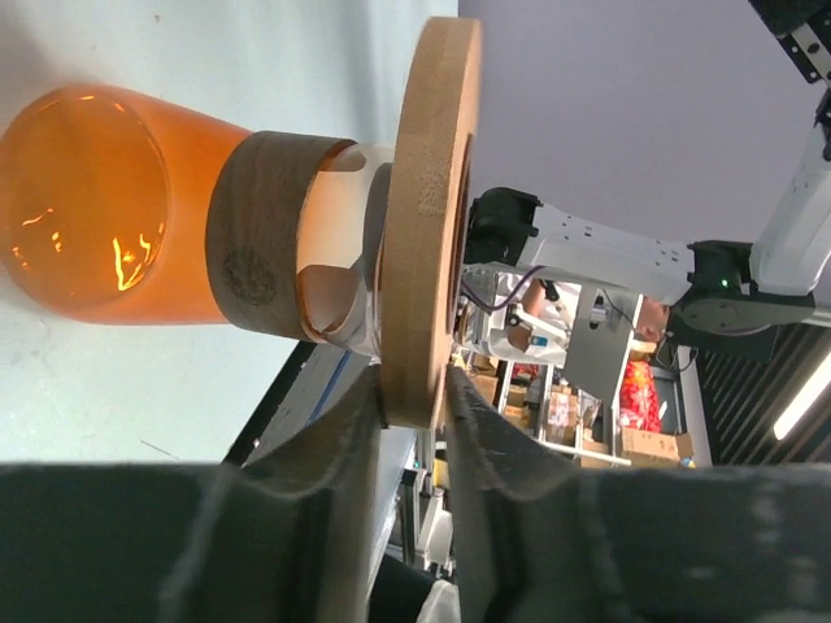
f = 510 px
Straight-line distance, gripper fingertips to the orange vessel at [104, 208]? Report lengths in millimetres. -> About 110 mm.
I want to know the distance between the gripper fingertips and the dripper at [436, 196]. Report lengths in millimetres. -> About 64 mm.
